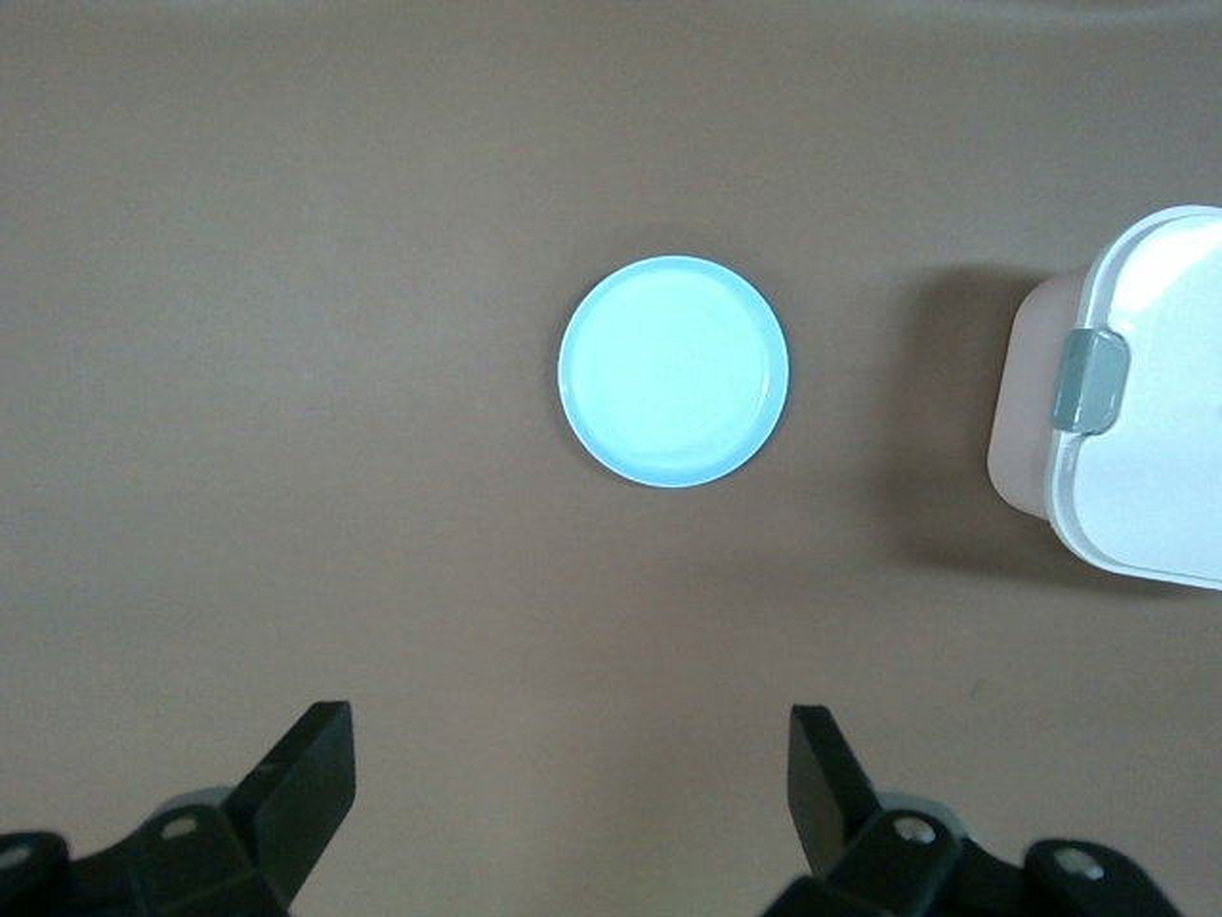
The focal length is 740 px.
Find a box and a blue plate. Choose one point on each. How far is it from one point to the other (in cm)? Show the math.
Box: at (1165, 383), depth ≈ 46.6 cm
Blue plate: at (673, 373), depth ≈ 61.3 cm
Offset in the image plane ≈ 30.4 cm
Depth offset = 61.3 - 46.6 = 14.7 cm
Total distance = sqrt(offset in the image plane^2 + depth offset^2) = sqrt(30.4^2 + 14.7^2) = 33.8 cm
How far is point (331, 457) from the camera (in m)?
0.622
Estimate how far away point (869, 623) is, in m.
0.643
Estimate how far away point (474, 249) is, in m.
0.605
